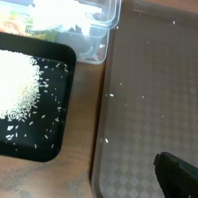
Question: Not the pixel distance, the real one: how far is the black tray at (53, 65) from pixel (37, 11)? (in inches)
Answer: 3.9 in.

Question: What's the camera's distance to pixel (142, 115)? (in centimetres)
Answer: 32.6 cm.

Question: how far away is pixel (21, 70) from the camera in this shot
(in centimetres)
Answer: 29.8 cm.

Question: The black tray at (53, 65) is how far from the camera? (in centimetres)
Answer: 31.6 cm.

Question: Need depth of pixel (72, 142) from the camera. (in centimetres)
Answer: 28.3 cm.

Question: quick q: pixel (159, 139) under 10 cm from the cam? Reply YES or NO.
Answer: NO.

